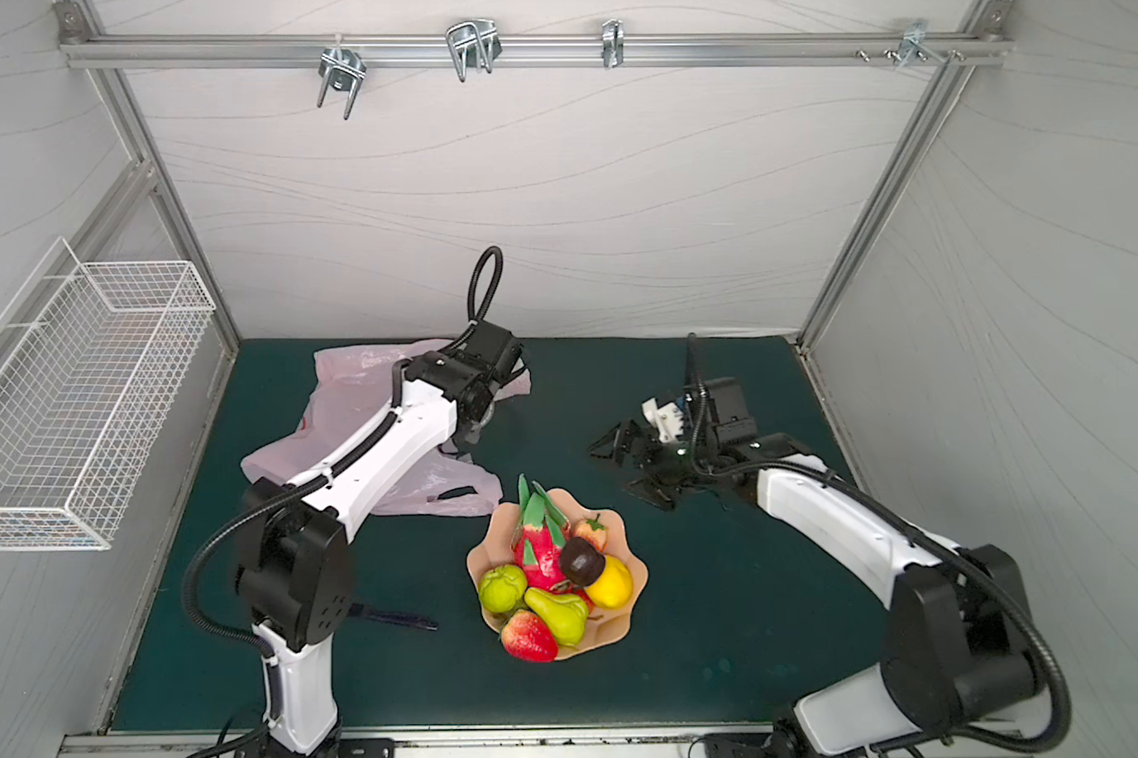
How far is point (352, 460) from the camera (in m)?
0.526
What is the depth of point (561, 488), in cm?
94.9
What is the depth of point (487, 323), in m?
0.728
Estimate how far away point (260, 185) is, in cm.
101.0
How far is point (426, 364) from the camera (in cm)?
64.7
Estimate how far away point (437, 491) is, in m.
0.853
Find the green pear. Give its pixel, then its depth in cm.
(565, 616), 80.4 cm
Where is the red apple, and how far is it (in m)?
(523, 632), 0.770 m
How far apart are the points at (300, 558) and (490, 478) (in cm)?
46.8
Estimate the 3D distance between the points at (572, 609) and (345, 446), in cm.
42.6
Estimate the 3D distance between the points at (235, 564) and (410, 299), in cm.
75.9
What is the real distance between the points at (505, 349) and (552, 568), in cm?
33.1
